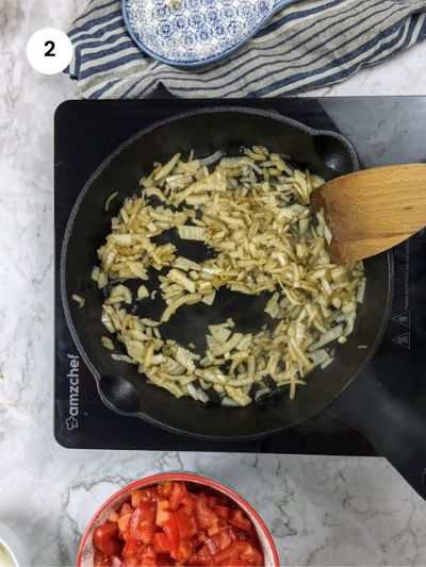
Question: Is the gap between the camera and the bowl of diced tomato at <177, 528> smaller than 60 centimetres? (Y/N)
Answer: N

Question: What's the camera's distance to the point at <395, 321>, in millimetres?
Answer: roughly 835 millimetres

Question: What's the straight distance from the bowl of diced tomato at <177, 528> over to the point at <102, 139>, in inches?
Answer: roughly 12.1 inches

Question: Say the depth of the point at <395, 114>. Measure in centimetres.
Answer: roughly 82.9 centimetres

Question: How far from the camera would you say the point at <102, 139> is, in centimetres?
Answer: roughly 84.7 centimetres

